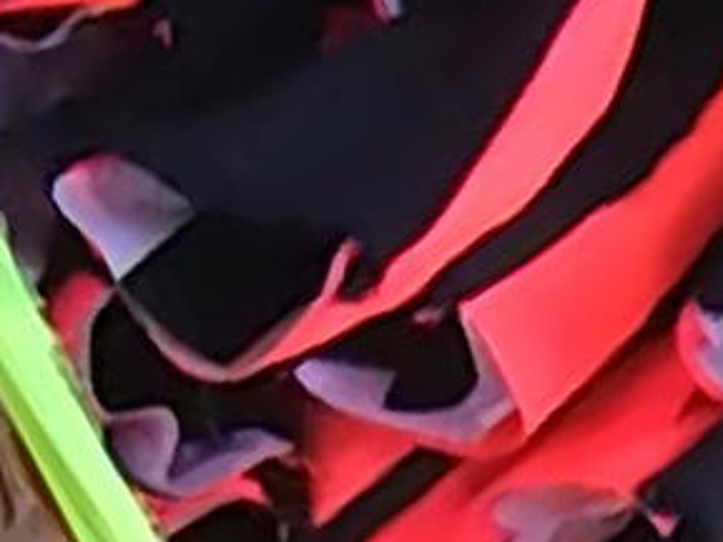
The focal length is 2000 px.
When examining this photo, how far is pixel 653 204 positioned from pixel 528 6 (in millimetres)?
78

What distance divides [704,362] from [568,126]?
0.322 ft

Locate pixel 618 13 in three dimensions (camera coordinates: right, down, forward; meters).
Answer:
(0.082, -0.083, 0.638)

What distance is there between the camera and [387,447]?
61.6cm

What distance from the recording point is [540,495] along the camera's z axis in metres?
0.582

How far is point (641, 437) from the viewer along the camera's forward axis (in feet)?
1.900

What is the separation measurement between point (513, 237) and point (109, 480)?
0.136 meters

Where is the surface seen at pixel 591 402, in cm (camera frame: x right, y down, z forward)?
(6.8, 3.9, 59.0)

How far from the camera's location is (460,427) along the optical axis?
591mm

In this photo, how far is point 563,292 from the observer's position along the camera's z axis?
60.2cm

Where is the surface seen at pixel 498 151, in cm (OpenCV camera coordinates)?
(3.9, -3.4, 57.3)

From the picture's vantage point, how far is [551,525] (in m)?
0.583

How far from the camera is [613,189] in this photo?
0.620 metres

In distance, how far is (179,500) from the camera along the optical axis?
0.609 m

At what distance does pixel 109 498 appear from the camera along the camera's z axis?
20.86 inches
